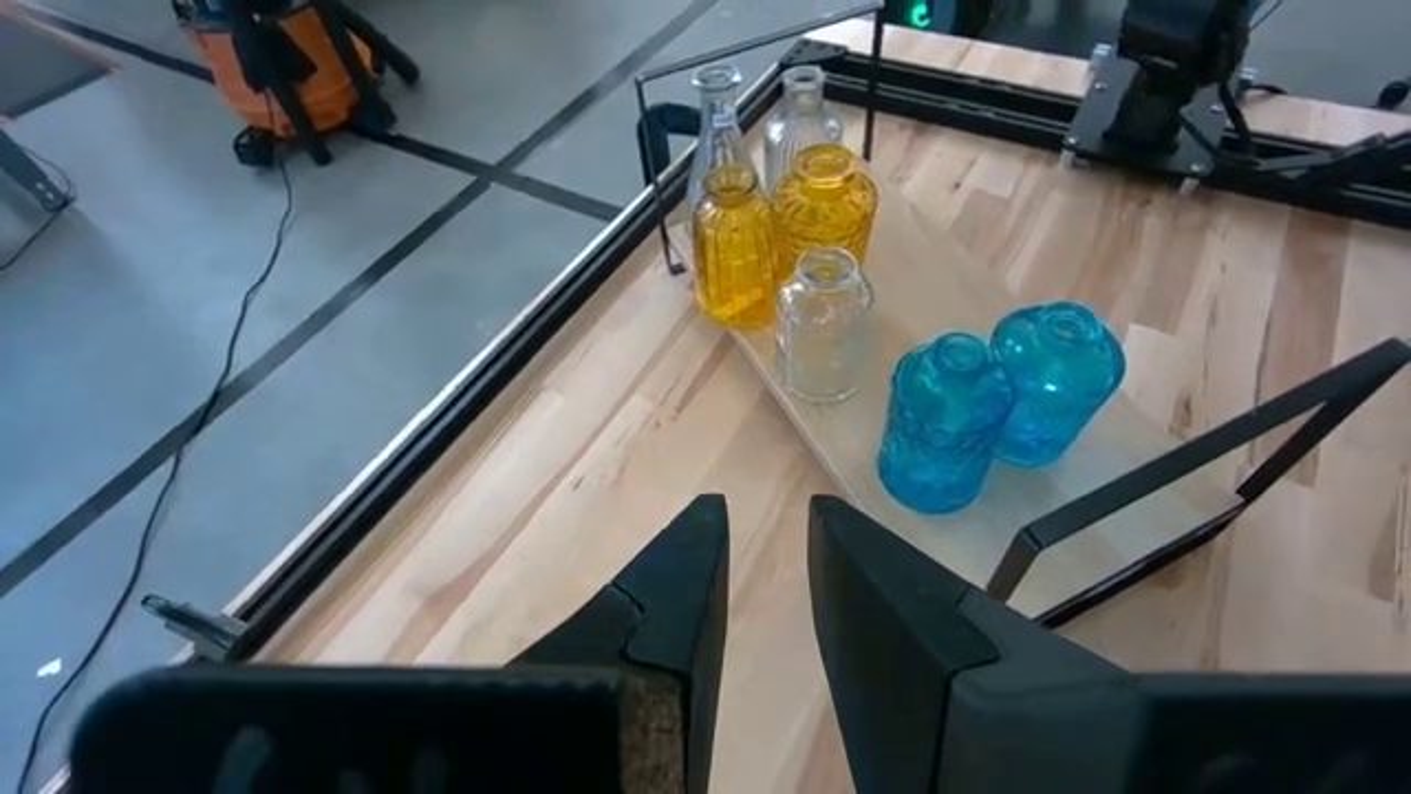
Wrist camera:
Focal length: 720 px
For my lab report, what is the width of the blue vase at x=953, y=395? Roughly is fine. around 2 in
